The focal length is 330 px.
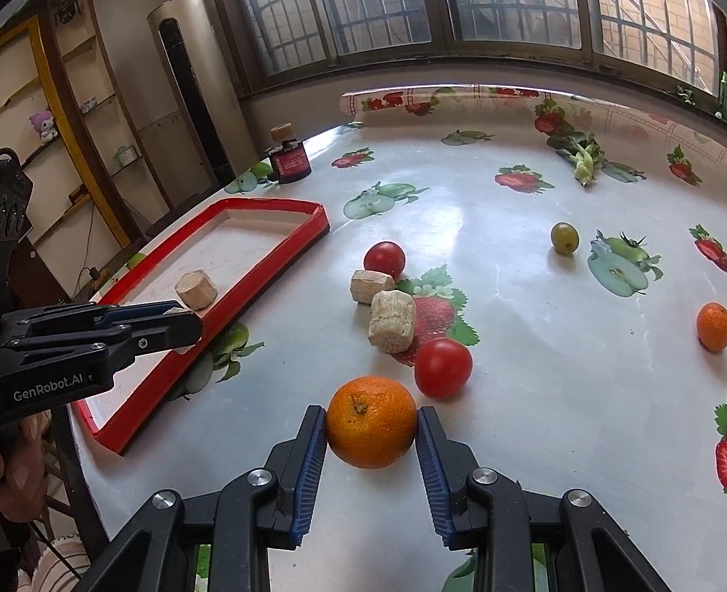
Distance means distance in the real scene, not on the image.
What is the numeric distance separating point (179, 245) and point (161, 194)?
187.7 centimetres

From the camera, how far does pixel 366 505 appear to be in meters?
0.140

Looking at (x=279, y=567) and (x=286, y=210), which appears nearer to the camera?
(x=279, y=567)

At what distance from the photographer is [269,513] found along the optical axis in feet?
0.204

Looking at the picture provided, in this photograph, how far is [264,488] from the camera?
67 mm

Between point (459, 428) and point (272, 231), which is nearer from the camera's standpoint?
point (459, 428)

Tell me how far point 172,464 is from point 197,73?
6.837 ft

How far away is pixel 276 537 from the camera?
57 mm

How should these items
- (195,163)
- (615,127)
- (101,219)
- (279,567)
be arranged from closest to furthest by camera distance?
(279,567), (615,127), (101,219), (195,163)

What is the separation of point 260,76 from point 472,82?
1.456 m

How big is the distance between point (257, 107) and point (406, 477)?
228.7 centimetres

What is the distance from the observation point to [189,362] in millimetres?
226

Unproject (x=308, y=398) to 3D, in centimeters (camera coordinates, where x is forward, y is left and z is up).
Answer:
(19.6, 3.5, -6.3)

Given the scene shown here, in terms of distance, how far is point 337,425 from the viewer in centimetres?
10.7

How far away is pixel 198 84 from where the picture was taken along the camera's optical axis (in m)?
1.445

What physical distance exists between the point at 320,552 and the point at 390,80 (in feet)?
5.420

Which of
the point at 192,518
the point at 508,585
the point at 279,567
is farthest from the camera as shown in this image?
the point at 279,567

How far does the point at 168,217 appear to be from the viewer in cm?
151.1

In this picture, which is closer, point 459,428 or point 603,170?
point 459,428

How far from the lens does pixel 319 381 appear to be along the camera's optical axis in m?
0.204

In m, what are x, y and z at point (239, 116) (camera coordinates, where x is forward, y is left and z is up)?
(1.756, 0.782, 1.166)

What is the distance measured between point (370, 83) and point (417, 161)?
1261 millimetres

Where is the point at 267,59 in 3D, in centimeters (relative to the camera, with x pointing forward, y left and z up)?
(173.5, 65.2, 163.7)
